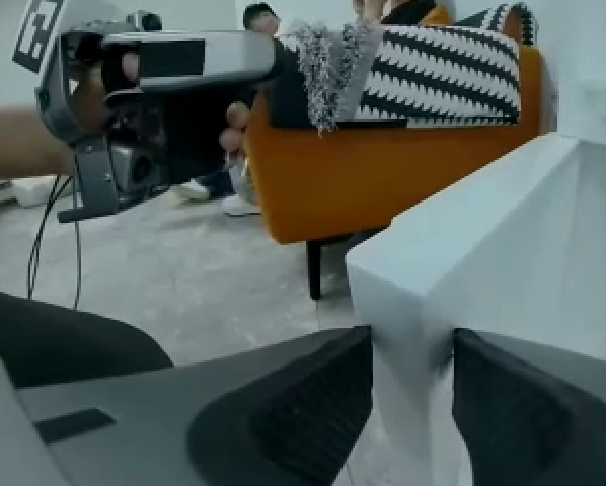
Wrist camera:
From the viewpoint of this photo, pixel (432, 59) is 45.6 cm away.
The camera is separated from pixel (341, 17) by 221.8 cm.
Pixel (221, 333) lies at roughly 71.0 cm from the camera.
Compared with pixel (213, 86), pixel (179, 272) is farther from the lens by 83.5 cm.
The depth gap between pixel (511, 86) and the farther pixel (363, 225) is 21.4 cm.
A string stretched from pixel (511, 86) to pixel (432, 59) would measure 17.3 cm.
